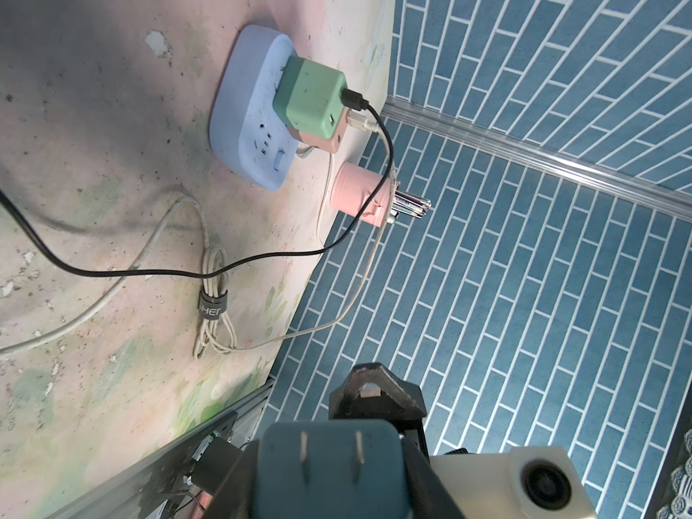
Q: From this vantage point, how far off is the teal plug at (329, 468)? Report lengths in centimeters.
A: Looks like 7.1 centimeters.
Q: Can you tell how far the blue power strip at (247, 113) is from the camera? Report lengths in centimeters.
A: About 20.4 centimeters.
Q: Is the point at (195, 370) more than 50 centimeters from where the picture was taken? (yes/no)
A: No.
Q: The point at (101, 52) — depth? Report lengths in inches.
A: It's 5.3 inches away.
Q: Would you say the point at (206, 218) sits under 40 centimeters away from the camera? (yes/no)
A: Yes.
